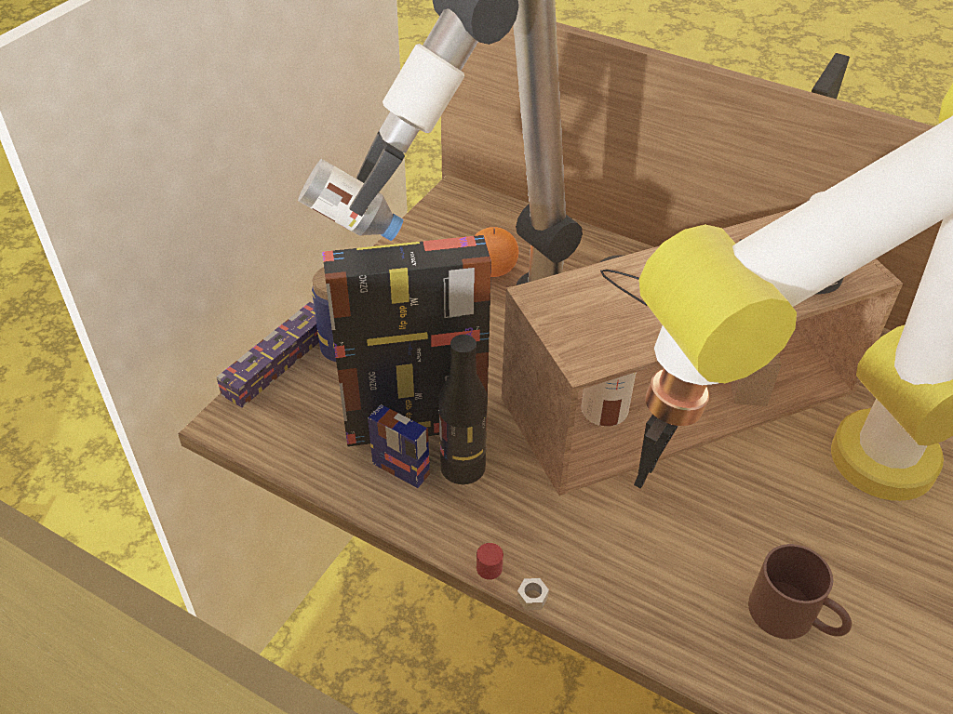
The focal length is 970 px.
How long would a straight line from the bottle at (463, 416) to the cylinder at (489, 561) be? 17.5 centimeters
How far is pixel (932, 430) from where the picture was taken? 115.8 centimeters
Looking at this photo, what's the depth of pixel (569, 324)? 117.4 centimeters
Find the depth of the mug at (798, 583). 114.8 centimeters
